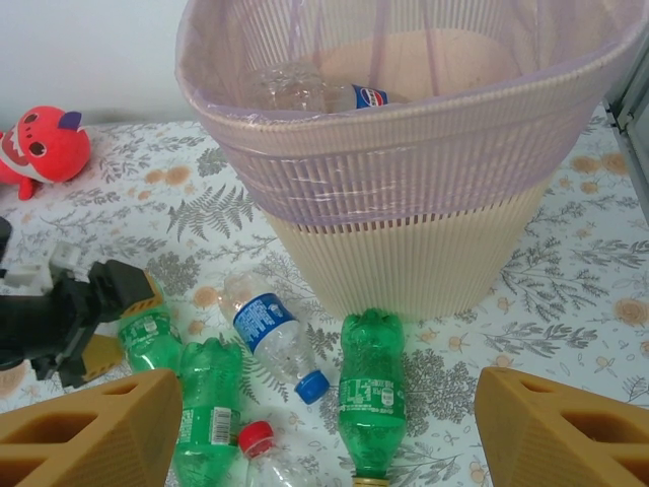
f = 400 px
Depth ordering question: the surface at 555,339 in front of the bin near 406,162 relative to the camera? Nope
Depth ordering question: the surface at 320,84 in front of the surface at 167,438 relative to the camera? Nope
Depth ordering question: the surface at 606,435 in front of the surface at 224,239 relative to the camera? Yep
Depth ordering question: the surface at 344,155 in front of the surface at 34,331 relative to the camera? Yep
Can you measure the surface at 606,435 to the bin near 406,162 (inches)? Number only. 6.0
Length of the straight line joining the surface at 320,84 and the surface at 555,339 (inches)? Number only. 13.4
